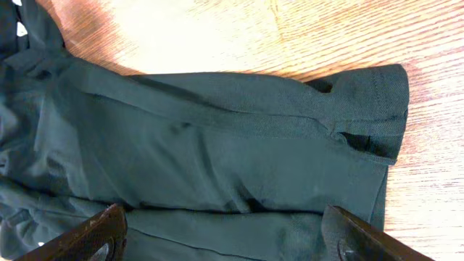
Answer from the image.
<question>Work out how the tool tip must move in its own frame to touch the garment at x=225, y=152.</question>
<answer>left by 5 millimeters / down by 42 millimeters / forward by 124 millimeters</answer>
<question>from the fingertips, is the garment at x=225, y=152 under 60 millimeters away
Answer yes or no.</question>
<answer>no</answer>
